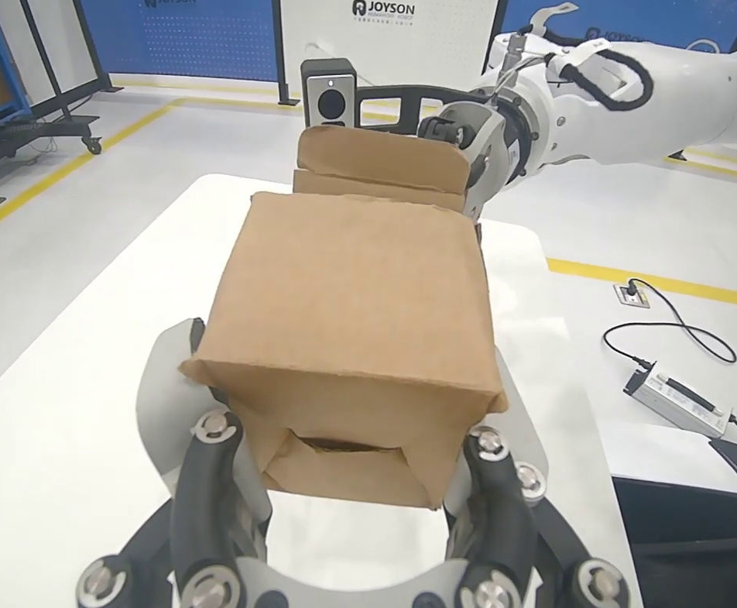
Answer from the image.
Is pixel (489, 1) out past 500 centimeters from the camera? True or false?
false
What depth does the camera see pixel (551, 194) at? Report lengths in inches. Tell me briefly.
Pixel (551, 194) sits 86.8 inches from the camera.
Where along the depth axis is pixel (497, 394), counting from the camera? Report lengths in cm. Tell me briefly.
Pixel (497, 394) lies at roughly 8.8 centimeters from the camera.
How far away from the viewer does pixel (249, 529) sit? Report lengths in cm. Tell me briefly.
The estimated depth of pixel (249, 529) from the camera is 7.8 centimeters.
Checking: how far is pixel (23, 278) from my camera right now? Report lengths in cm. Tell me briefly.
The depth of pixel (23, 278) is 131.7 centimeters.
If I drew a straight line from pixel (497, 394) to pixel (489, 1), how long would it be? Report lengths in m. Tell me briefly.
A string stretched from pixel (497, 394) to pixel (489, 1) would measure 3.083 meters.
